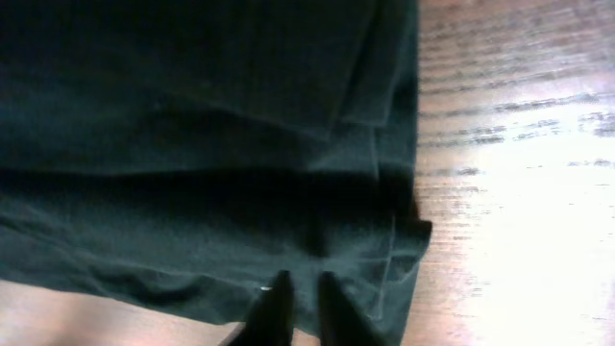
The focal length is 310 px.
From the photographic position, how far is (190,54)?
0.259 ft

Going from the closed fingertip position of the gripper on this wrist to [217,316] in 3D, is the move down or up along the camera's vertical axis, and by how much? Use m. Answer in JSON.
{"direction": "down", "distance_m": 0.041}

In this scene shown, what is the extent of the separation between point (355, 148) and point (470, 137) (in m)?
0.030

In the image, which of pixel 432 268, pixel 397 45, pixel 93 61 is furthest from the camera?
pixel 432 268

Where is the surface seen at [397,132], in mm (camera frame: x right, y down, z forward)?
(25, -11, 83)

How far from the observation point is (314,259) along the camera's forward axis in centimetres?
10.4

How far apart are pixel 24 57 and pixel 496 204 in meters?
0.151

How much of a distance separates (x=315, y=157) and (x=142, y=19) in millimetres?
58

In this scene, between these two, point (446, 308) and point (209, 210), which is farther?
point (446, 308)

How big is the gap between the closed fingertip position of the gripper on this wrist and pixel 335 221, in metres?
0.022

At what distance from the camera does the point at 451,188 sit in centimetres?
9.2

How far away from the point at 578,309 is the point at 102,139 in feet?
0.591

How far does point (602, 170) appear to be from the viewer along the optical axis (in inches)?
3.06

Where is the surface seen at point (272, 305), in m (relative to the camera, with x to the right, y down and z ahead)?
(-0.007, 0.030, 0.069)

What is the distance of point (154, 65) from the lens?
83 millimetres

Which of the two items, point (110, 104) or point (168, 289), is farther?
point (168, 289)

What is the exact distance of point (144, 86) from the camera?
0.092 metres

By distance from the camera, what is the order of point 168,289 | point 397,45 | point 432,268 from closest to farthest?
point 397,45 → point 432,268 → point 168,289

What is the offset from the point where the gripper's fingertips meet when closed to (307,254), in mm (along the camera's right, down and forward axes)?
(1, -8, 8)

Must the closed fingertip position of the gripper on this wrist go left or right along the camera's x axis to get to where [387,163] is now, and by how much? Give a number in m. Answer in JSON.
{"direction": "right", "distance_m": 0.024}

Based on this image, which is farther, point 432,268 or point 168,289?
point 168,289

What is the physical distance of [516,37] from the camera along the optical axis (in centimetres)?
6.5

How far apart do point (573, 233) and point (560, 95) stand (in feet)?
0.152

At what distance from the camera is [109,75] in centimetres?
9.2

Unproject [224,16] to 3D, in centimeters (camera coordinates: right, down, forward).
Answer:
(-1.9, -3.6, 7.2)

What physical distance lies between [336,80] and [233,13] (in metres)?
0.028

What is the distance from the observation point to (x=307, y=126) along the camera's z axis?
80 millimetres
